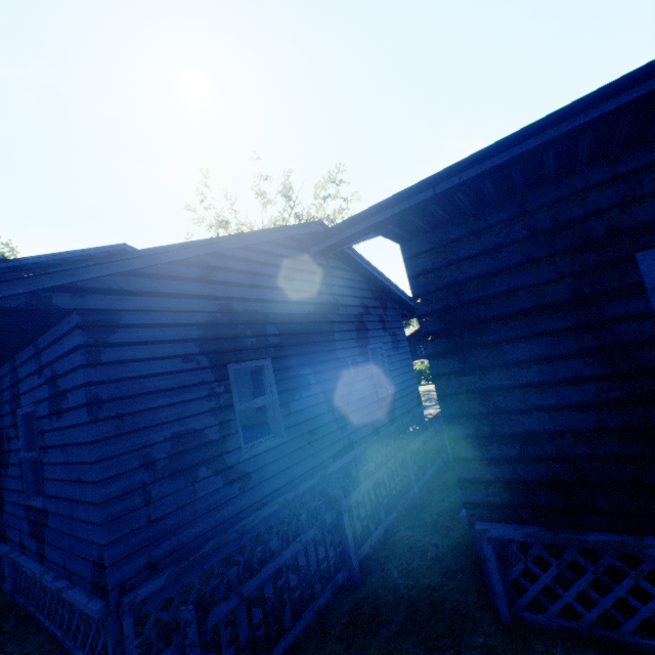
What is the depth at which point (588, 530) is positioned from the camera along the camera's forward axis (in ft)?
10.4

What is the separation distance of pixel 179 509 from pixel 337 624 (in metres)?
2.51

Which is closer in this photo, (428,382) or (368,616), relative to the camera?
(368,616)

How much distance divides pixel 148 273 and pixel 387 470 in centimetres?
539

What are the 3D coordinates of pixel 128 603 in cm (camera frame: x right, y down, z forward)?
(-225, 312, 370)

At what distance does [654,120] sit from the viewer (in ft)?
8.43

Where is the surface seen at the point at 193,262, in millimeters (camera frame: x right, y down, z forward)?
(-2291, -1115, 5617)

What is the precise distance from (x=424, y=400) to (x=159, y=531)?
58.1 ft

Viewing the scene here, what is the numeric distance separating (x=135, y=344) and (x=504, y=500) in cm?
498

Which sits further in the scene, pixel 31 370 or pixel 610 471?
pixel 31 370

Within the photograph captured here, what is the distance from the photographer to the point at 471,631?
3607mm

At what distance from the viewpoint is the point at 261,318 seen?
259 inches

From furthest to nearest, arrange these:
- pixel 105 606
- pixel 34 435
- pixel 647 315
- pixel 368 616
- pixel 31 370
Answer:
1. pixel 34 435
2. pixel 31 370
3. pixel 368 616
4. pixel 105 606
5. pixel 647 315

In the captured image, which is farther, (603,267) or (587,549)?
(587,549)

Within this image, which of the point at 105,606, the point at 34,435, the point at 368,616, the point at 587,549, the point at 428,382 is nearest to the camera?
the point at 105,606

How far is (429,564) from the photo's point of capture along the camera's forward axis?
16.0 feet

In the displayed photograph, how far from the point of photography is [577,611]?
3.58m

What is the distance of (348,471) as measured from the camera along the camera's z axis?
304 inches

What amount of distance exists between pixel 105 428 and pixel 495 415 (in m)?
4.61

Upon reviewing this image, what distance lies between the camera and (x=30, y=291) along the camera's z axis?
3.36m

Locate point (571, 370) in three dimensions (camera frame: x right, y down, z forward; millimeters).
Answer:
(2403, 428, 3225)

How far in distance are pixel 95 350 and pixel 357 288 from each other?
7.30m

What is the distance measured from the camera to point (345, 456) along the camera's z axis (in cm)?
750
